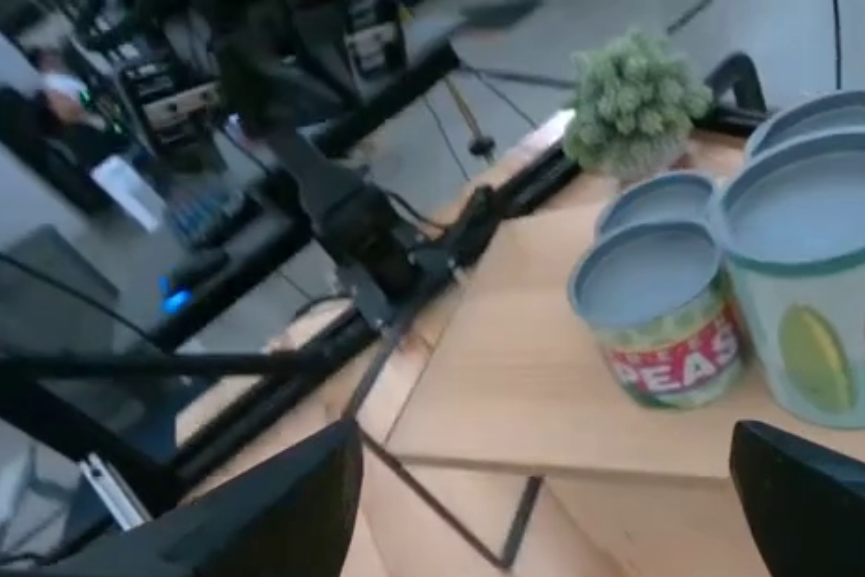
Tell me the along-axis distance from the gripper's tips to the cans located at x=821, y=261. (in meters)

About 0.072 m along the axis.

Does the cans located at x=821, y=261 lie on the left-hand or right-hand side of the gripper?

Right, that's it.

